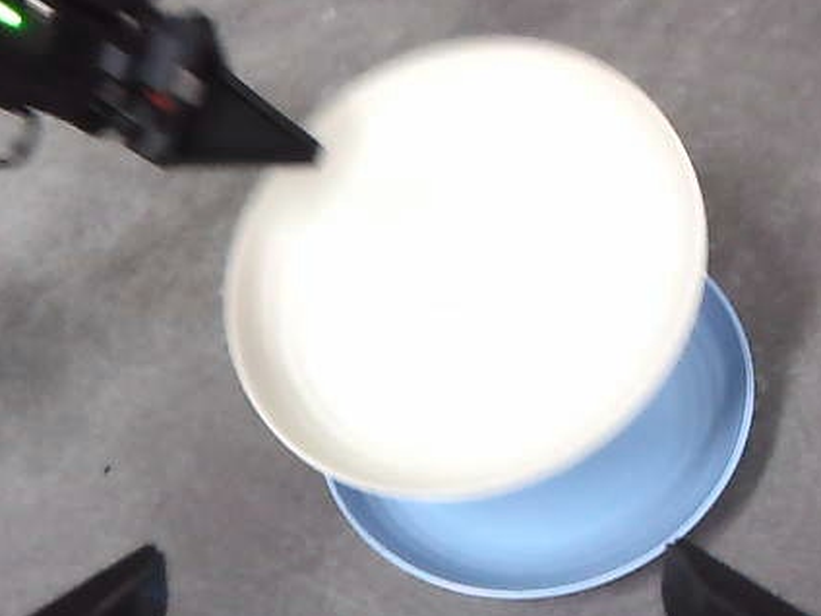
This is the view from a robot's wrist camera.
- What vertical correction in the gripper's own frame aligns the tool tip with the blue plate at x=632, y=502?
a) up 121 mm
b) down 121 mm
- b)
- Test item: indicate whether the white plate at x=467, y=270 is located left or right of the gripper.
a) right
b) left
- a)
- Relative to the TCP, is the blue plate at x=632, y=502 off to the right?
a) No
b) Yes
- b)
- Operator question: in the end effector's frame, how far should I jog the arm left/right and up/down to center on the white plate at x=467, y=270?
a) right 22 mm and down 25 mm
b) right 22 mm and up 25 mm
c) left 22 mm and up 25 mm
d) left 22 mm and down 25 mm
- a)
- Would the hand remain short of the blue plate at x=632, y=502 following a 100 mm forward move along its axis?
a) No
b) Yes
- b)
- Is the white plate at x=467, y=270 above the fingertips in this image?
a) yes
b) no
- a)
